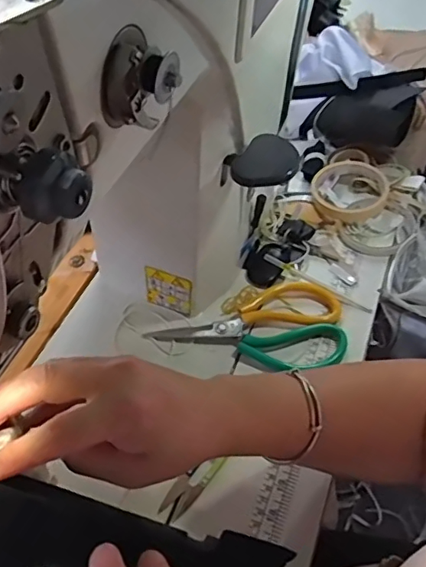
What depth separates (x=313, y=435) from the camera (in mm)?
366

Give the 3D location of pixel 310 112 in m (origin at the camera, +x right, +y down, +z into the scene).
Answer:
(0.127, -0.224, 0.714)

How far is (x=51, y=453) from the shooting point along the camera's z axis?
280 mm

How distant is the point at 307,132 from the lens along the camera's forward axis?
28.37 inches

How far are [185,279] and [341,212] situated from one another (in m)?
0.21

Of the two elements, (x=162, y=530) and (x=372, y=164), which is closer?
(x=162, y=530)

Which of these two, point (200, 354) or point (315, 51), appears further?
point (315, 51)

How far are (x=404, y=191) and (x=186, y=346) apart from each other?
1.072ft

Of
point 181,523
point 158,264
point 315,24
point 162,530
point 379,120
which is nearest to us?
point 162,530

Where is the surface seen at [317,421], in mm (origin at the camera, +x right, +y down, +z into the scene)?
(69, 91, 368)

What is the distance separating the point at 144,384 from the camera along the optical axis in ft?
1.00

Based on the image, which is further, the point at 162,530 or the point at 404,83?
the point at 404,83

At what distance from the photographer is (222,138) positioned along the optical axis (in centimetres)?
41.1

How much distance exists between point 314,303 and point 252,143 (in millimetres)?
212

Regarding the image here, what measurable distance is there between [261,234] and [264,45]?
20.1 centimetres

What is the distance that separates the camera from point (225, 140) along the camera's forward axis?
41.6cm

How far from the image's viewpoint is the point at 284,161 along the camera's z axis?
0.42 meters

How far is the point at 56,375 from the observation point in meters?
0.30

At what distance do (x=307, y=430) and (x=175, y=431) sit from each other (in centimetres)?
10.1

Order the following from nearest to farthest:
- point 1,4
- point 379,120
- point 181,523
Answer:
1. point 1,4
2. point 181,523
3. point 379,120

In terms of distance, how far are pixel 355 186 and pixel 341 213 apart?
63mm

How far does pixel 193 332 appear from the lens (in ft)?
1.80

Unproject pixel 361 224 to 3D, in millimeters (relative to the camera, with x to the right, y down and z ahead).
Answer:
(170, -68, 628)
